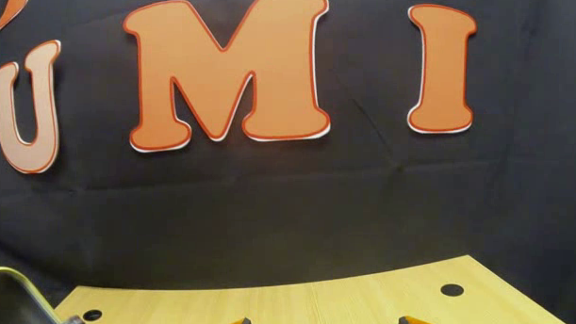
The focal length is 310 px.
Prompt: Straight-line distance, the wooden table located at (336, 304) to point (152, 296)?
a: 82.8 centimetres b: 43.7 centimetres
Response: b: 43.7 centimetres

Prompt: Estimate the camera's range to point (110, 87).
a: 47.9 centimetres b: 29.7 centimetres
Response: a: 47.9 centimetres

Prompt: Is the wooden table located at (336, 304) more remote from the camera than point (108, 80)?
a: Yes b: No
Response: a: Yes

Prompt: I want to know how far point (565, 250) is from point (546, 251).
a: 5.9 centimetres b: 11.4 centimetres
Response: a: 5.9 centimetres

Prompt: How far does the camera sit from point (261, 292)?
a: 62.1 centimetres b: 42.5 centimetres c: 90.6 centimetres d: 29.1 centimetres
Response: a: 62.1 centimetres

